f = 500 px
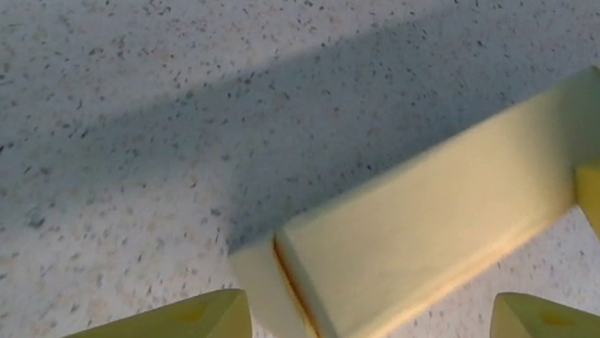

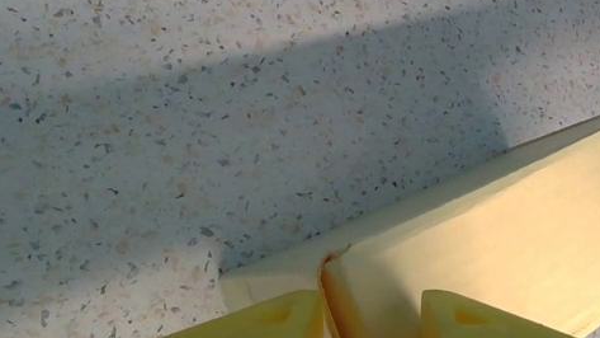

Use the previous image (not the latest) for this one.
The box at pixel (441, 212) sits 2.7 in from the gripper's fingertips.
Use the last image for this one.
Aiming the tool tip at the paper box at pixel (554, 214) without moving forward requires 1.7 in right and 0.1 in up.
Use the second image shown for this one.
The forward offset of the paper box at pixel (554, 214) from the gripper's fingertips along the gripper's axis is 1.1 in.
